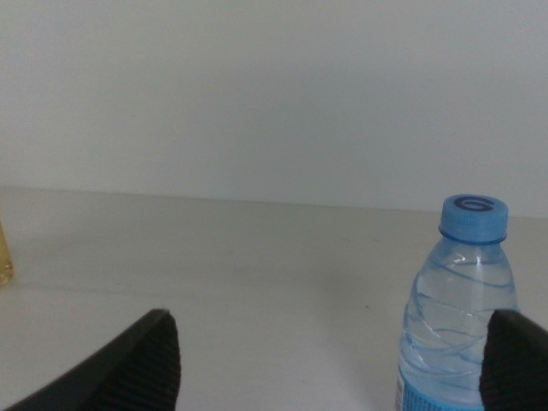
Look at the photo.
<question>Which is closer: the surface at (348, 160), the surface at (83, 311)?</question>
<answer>the surface at (83, 311)</answer>
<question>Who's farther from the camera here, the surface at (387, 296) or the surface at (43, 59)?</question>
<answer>the surface at (43, 59)</answer>
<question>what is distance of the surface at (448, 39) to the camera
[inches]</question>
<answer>21.6 inches</answer>
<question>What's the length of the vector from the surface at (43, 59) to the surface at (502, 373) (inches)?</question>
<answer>26.6 inches</answer>
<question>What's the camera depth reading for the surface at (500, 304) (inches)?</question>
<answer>9.7 inches</answer>
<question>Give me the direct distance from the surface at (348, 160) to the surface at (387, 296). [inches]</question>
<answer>8.4 inches</answer>
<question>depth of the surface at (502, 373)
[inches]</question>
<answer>4.1 inches</answer>
